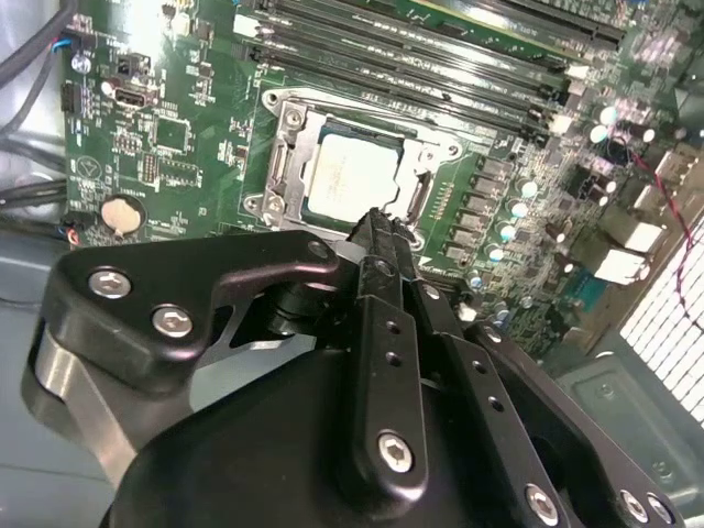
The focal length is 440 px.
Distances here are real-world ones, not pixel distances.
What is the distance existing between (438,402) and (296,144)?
159 mm

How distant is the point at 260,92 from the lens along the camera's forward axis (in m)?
0.208

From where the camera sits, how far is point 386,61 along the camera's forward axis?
200mm

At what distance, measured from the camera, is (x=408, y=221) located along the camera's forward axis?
23.7 cm

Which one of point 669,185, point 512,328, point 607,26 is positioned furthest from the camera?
point 512,328

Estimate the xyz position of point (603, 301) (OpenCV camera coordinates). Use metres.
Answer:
(0.149, 0.023, 0.254)

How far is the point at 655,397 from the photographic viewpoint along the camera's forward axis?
20.9 centimetres

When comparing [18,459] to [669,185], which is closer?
[18,459]

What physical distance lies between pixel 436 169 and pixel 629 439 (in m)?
0.156

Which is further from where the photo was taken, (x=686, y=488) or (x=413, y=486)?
(x=686, y=488)

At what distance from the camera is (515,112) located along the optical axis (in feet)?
0.699

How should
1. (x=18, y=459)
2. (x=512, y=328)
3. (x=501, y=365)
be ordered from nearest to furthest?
1. (x=501, y=365)
2. (x=18, y=459)
3. (x=512, y=328)

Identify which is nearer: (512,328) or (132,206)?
(132,206)

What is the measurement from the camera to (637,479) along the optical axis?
3.30 inches

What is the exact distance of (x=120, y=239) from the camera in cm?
24.4

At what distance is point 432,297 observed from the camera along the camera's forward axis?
0.402 ft

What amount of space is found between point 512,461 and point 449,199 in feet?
0.600

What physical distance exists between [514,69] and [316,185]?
0.109 meters

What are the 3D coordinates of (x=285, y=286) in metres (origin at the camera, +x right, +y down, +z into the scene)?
(-0.015, 0.006, 0.103)

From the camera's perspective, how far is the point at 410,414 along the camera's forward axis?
0.070m

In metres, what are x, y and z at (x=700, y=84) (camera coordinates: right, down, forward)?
(0.165, -0.084, 0.203)

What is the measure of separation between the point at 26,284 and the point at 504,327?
0.279m

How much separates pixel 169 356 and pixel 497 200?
8.23 inches
